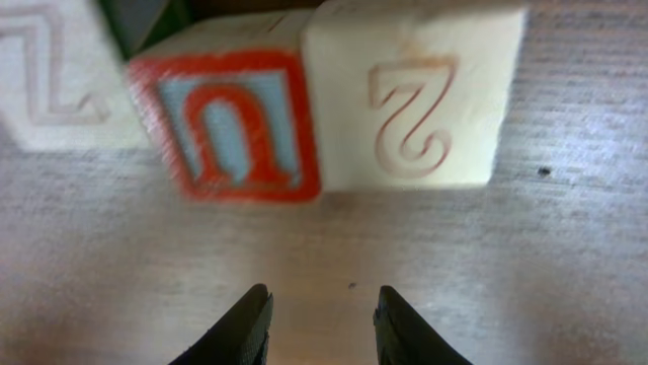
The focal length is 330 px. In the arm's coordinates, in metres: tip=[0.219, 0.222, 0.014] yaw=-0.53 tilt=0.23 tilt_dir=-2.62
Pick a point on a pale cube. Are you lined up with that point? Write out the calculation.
Pale cube: pixel (415, 101)
Spot straight below the gripper: (329, 237)
Gap right in the picture ~ 0.016 m
Gap up in the picture ~ 0.063 m
Picture right, in the arm's axes = (cos(yaw), sin(yaw)) = (cos(-0.53), sin(-0.53)) = (0.863, -0.506)
Picture up, in the arm's axes = (-sin(yaw), cos(yaw)) = (0.506, 0.863)
Move = gap right * picture right + gap up * picture up = 0.016 * (0.863, -0.506) + 0.063 * (0.506, 0.863) = (0.046, 0.046) m
Target = tip + move = (0.219, 0.222) + (0.046, 0.046) = (0.265, 0.268) m
Distance to move = sqrt(0.046**2 + 0.046**2) = 0.065 m
Lined up (within 0.02 m)? 0.065 >= 0.02, so no
